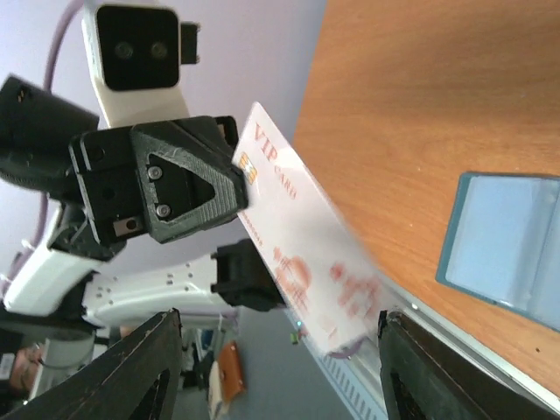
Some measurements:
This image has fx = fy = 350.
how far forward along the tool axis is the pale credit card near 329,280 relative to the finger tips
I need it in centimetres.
Close to 2.2 cm.
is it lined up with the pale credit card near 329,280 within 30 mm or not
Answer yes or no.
yes
